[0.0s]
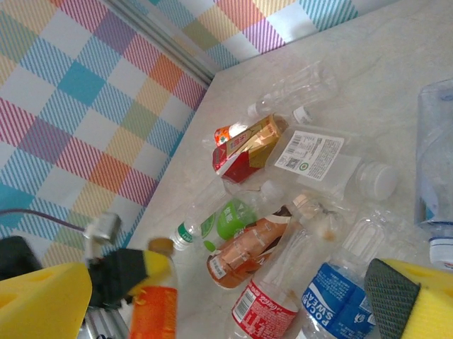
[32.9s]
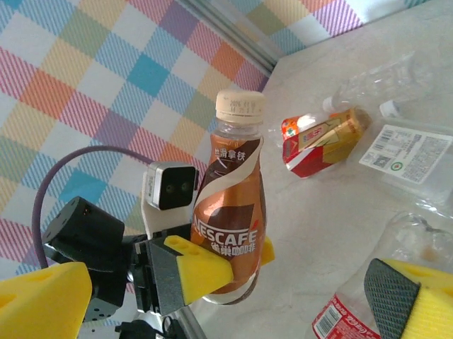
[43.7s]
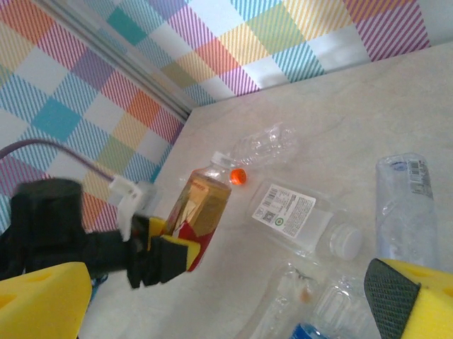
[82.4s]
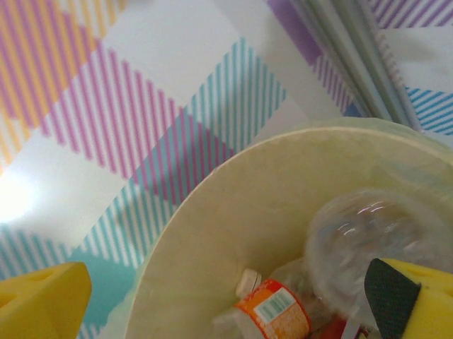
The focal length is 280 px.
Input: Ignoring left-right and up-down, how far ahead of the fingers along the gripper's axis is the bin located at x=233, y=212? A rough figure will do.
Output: 0.16 m more.
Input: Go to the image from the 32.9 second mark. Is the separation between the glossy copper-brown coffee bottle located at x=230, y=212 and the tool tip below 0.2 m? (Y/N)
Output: Y
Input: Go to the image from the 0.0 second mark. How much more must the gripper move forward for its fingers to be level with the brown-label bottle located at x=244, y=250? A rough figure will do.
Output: It's 0.20 m.
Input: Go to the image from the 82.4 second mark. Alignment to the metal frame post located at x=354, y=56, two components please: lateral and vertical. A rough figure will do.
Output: Correction is 0.14 m to the right and 0.05 m up.
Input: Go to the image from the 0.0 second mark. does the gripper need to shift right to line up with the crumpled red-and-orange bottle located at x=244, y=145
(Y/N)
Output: Y
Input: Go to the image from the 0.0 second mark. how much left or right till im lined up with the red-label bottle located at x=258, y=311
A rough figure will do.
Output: 0.04 m to the right to line up with the red-label bottle located at x=258, y=311.
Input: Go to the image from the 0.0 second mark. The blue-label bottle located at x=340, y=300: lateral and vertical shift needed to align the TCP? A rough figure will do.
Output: I'd say 0.10 m to the right and 0.13 m down.
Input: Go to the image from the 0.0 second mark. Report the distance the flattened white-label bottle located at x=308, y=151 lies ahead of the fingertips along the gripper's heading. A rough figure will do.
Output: 0.27 m along the approach axis.
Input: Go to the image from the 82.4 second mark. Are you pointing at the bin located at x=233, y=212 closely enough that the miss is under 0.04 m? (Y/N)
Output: N
